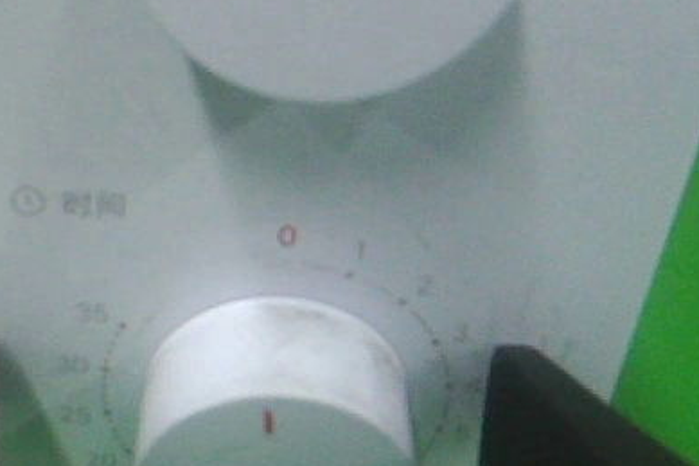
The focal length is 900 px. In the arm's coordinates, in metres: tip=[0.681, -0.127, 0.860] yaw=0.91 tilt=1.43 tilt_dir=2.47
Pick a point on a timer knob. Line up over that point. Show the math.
Timer knob: pixel (275, 427)
Spot straight below the gripper: (250, 402)
Offset right in the picture ≈ 0.003 m
Offset up in the picture ≈ -0.013 m
Picture right, in the arm's axes = (cos(yaw), sin(yaw)) = (cos(0.91), sin(0.91)) = (0.614, 0.790)
Picture up, in the arm's axes = (-sin(yaw), cos(yaw)) = (-0.790, 0.614)
Move = offset right · picture right + offset up · picture up = 0.003 · (0.614, 0.790) + (-0.013) · (-0.790, 0.614) = (0.012, -0.006) m
New position = tip + move = (0.681, -0.127) + (0.012, -0.006) = (0.693, -0.133) m
Length of the move = √(0.012² + (-0.006)²) = 0.013 m
Lined up before moving (within 0.02 m)? 0.013 < 0.02, so yes
